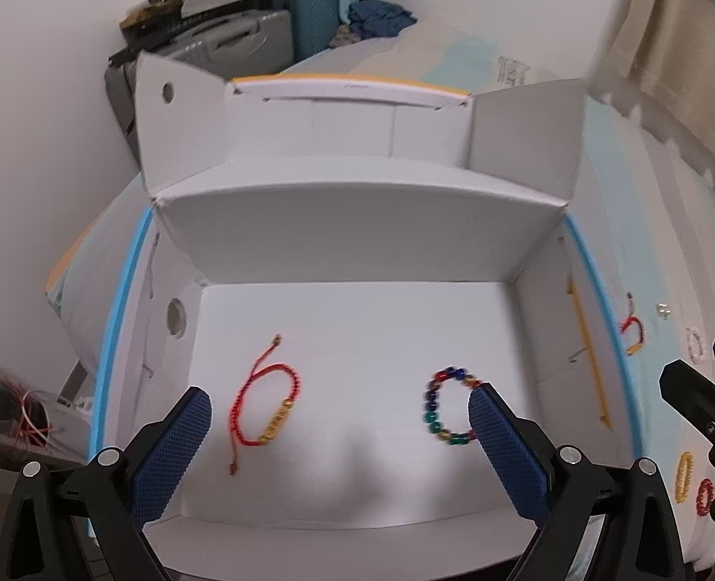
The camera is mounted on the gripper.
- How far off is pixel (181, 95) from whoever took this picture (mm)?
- 222mm
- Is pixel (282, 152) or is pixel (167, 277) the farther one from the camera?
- pixel (282, 152)
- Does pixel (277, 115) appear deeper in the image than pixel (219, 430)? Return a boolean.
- true
